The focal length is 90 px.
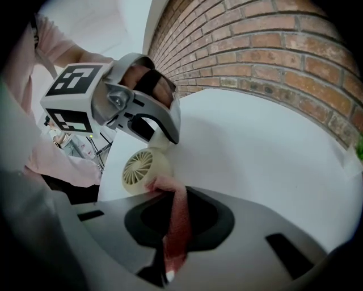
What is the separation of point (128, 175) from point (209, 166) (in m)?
0.124

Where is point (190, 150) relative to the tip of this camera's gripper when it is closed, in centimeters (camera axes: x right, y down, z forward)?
(2.4, -4.0, 5.6)

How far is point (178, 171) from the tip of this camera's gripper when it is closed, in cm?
3.1

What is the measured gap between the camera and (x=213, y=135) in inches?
6.82

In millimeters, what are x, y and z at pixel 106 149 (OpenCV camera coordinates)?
(-2219, 182, 2059)

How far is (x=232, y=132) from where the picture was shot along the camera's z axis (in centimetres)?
16.2

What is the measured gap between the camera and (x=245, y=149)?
0.414 ft

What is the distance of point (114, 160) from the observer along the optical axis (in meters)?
0.213

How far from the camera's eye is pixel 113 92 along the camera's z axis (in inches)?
2.57

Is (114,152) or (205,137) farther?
(114,152)

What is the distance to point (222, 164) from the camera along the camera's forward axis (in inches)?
4.86

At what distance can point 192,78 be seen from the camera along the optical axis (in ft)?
1.851

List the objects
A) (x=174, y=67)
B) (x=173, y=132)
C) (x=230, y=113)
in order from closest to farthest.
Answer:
(x=173, y=132) → (x=230, y=113) → (x=174, y=67)

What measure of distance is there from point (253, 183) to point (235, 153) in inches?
2.21

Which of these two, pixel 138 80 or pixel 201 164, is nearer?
pixel 138 80

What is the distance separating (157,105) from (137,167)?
9.1cm

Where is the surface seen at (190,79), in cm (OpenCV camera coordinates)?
(7.2, -51.8, 59.5)

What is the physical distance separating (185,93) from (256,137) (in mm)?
834

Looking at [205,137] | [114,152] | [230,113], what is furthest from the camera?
[114,152]

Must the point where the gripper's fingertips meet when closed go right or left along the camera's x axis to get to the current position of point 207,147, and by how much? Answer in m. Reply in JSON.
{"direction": "right", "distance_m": 0.055}

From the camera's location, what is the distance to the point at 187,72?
0.571 metres

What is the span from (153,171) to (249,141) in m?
0.169

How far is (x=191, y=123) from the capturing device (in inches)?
9.10

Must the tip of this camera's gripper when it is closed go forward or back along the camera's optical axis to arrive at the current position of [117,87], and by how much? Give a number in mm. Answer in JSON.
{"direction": "back", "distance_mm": 41}

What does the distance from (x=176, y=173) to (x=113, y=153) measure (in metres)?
0.249

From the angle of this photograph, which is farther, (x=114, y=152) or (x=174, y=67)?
(x=174, y=67)

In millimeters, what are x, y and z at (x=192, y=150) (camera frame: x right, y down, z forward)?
(20, 13, 162)
